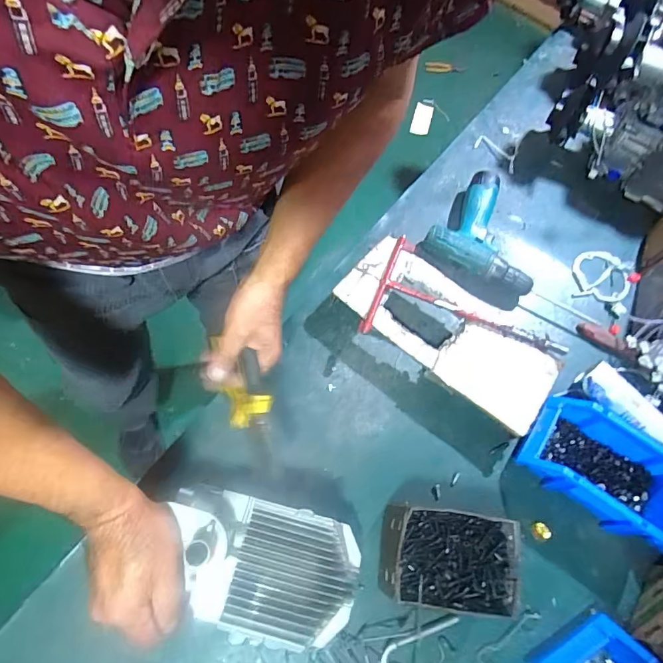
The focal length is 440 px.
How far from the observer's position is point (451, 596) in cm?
47.6

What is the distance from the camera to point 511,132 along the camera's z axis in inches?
34.97

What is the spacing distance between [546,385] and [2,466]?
0.612m

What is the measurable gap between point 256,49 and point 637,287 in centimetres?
77.0

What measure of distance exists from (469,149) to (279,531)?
763 millimetres

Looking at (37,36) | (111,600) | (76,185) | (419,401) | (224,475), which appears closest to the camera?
(37,36)

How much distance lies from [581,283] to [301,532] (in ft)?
2.038

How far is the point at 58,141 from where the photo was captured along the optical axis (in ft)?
0.732

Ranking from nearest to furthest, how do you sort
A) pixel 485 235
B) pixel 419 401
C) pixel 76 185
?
pixel 76 185, pixel 419 401, pixel 485 235

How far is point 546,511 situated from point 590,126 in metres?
0.679

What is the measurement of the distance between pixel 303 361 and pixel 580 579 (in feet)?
1.520

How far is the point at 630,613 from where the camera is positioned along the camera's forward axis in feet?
1.759

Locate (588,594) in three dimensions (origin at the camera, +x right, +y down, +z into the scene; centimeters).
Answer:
(32.4, 33.2, 55.3)

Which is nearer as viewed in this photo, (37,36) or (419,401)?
(37,36)

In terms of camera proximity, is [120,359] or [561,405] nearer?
[561,405]

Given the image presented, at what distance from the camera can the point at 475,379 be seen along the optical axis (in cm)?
60.9

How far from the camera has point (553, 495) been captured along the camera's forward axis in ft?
1.989

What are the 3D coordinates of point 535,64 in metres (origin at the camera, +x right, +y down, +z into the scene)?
(0.458, -0.598, 0.983)

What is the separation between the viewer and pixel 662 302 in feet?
2.215

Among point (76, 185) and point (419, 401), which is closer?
point (76, 185)

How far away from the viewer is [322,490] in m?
0.579

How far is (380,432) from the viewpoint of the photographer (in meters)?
0.619

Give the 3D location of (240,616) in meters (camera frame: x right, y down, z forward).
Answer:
(-0.087, 0.271, 0.417)
